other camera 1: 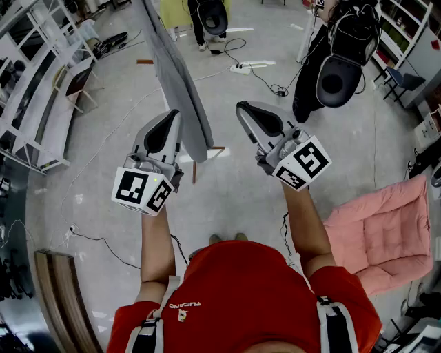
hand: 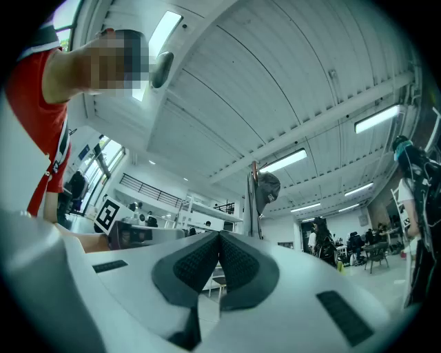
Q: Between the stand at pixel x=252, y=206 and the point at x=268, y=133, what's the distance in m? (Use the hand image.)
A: It's about 1.76m.
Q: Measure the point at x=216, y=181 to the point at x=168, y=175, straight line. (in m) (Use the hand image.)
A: Straight line: 6.36m.
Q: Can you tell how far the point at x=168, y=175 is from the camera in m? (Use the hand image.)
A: Maybe 7.97m.
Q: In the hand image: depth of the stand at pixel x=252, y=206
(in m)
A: 0.49m, roughly.
